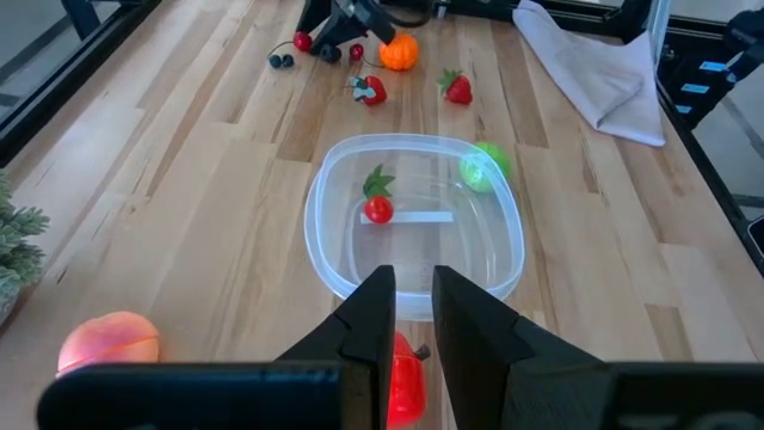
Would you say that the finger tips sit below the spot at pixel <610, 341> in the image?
No.
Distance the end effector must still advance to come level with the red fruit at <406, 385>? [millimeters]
About 100 millimeters.
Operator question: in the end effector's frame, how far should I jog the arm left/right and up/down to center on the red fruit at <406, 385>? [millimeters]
3 millimeters right; 129 millimeters down.
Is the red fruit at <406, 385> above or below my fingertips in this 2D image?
Below.
